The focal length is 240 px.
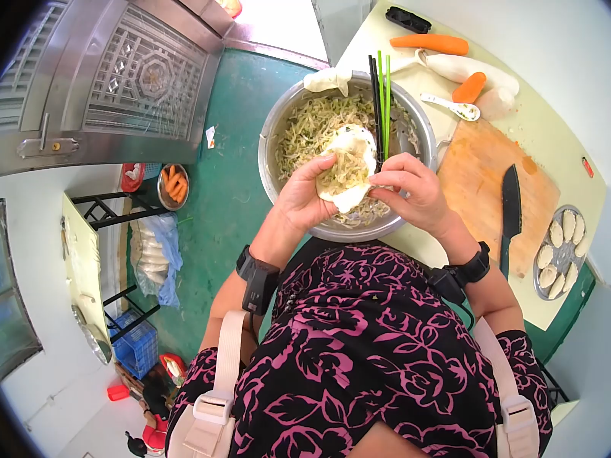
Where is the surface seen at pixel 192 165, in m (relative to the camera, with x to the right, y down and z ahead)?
(-0.722, -0.398, 1.338)

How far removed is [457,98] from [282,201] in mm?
455

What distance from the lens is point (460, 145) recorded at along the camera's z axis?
40.6 centimetres

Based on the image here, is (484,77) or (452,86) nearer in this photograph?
(484,77)

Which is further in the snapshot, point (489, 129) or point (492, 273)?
point (489, 129)

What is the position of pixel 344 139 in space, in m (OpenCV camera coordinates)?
(0.048, -0.115, 0.283)

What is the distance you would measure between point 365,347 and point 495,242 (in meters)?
0.478

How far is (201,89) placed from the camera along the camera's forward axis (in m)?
1.132

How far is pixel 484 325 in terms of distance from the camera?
213 mm

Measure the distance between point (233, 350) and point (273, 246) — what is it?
0.465 ft

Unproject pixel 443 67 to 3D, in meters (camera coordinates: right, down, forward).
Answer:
(0.284, -0.350, 0.348)

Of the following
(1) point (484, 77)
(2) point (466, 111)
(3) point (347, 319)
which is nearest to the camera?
(3) point (347, 319)

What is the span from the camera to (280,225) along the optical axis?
0.300 meters

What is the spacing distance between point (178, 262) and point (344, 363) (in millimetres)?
1619

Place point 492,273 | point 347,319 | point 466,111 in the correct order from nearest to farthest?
point 347,319
point 492,273
point 466,111

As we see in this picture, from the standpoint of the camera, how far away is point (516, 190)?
0.385 meters

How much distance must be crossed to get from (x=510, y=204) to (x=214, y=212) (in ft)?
4.717

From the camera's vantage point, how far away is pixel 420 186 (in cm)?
22.2

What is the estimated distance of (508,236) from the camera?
0.405m

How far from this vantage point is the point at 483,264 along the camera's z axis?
0.252 m

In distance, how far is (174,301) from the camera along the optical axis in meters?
1.626

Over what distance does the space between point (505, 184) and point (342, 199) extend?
0.442 m
